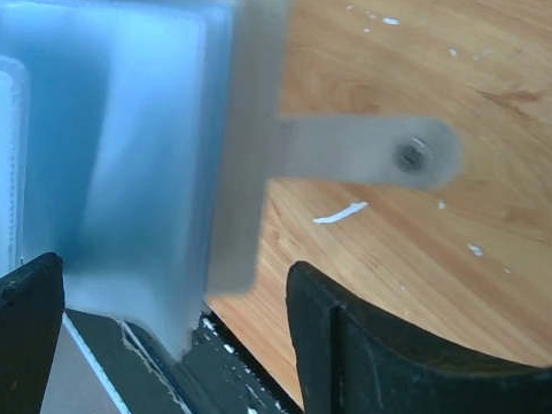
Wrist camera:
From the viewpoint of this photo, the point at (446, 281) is 10 inches away.
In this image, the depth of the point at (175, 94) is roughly 4 inches.
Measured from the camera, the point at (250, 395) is 13 inches away.
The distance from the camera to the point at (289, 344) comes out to 12 inches.
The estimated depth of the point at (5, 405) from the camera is 4 inches.
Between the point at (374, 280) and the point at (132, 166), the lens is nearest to the point at (132, 166).
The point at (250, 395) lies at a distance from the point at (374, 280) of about 5 inches.
